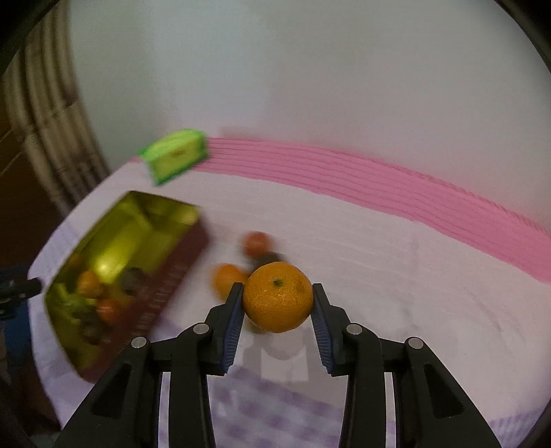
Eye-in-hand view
Range to the spot at pixel <294, 346>?
=> approximately 6.6 inches
Which is nearer in depth, the spot at pixel <345, 355> or the spot at pixel <425, 327>?
=> the spot at pixel <345, 355>
Estimate depth: the spot at pixel <119, 178>.
=> approximately 17.0 inches
closer to camera: the spot at pixel <333, 227> or the spot at pixel <375, 330>?
=> the spot at pixel <375, 330>
Work out how far the spot at pixel <223, 169> is from the camera's viewpoint.
=> approximately 15.0 inches
